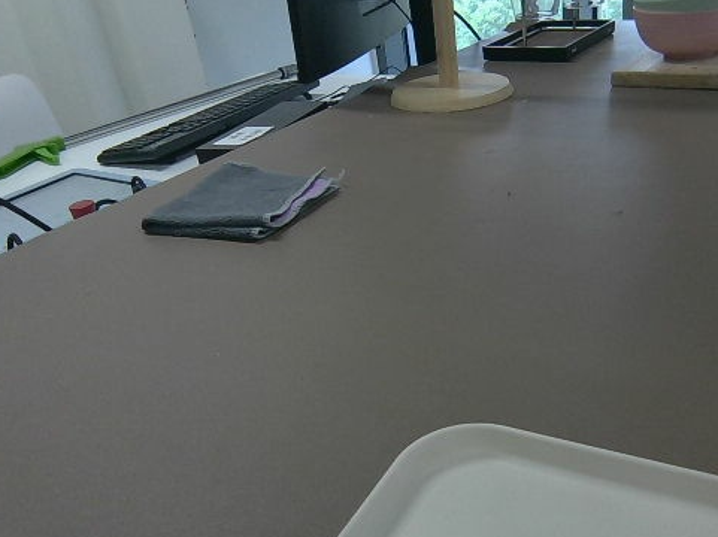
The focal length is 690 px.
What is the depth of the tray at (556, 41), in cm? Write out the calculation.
Real size ≈ 17.0 cm
Opposite edges: (487, 43), (601, 40)
Apparent size = √((601 − 487)² + (43 − 40)²) = 114 px
Depth = focal length × real size / apparent size = 690 × 17.0 / 114 = 102.9 cm
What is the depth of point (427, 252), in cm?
47.3
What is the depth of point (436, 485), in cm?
27.7
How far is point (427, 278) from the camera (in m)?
0.441
